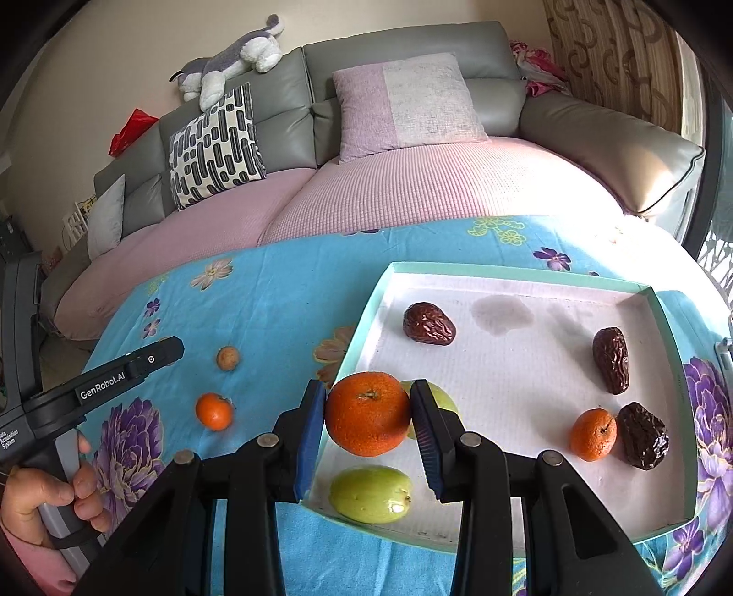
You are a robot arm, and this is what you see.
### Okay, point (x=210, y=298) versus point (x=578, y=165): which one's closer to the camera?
Point (x=210, y=298), by the look of it.

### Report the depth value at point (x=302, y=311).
About 306 millimeters.

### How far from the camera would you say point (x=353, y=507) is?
Approximately 132 millimeters.

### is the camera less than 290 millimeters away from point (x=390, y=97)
no

